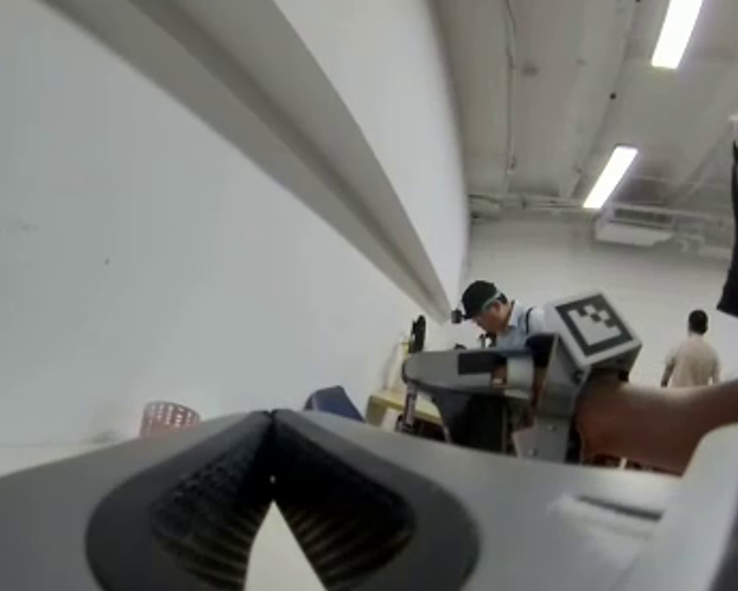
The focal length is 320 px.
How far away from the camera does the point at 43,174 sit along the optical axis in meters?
0.237

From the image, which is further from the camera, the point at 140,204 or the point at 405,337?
the point at 405,337

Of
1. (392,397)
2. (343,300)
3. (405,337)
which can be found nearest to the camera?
(343,300)

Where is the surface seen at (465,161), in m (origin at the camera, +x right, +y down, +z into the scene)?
(1.159, -1.485, 3.648)

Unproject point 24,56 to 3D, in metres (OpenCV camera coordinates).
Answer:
(-0.380, -0.284, 0.170)

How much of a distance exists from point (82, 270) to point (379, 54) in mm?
907

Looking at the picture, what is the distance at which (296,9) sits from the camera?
41.1 centimetres

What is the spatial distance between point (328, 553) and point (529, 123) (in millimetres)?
3751

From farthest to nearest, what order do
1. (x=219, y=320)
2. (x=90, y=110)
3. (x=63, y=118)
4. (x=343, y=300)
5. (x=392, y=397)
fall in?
(x=392, y=397) → (x=343, y=300) → (x=219, y=320) → (x=90, y=110) → (x=63, y=118)

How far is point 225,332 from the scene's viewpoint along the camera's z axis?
612 mm

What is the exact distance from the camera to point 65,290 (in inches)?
11.50

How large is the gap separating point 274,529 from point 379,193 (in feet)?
3.131

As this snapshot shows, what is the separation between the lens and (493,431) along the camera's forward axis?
10.64 inches

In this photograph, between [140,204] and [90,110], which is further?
[140,204]

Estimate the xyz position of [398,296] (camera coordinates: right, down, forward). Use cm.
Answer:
(17.5, 0.7, 195.6)

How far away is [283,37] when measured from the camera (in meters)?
0.435

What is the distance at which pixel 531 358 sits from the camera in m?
0.264

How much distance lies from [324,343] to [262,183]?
1.954 ft

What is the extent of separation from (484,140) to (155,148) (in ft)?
11.482

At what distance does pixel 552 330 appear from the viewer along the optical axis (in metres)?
0.264

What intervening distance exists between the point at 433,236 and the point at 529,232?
12.136ft

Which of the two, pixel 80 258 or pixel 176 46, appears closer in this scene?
pixel 80 258

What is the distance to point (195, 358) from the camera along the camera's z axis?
542 millimetres
